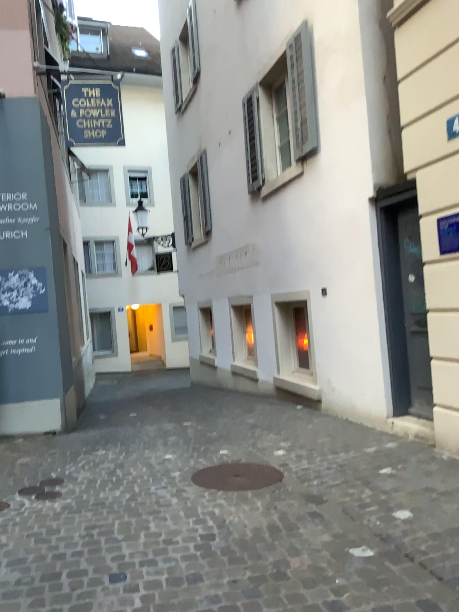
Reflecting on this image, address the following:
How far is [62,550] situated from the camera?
2.63 meters

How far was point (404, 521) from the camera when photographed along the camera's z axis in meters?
2.82

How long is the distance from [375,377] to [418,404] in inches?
17.8

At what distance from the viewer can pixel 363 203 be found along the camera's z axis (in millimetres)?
4832

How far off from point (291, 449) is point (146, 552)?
2090mm

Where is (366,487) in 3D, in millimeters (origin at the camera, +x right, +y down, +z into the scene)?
(905, 1242, 3338)

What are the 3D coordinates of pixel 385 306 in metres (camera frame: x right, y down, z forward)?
(1.46, 0.06, 4.74)

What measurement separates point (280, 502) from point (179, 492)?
0.70m

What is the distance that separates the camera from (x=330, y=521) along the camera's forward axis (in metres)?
2.90

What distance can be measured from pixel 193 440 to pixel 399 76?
3750 mm

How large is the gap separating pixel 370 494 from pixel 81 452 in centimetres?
264

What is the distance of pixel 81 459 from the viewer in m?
4.35

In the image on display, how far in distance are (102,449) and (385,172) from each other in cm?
359

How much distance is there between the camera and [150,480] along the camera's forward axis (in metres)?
3.71

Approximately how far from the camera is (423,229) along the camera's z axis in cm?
401

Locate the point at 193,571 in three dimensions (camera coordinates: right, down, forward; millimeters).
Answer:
(-165, 1287, 2396)

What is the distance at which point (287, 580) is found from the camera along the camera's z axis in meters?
2.30

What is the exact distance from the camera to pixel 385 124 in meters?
4.41
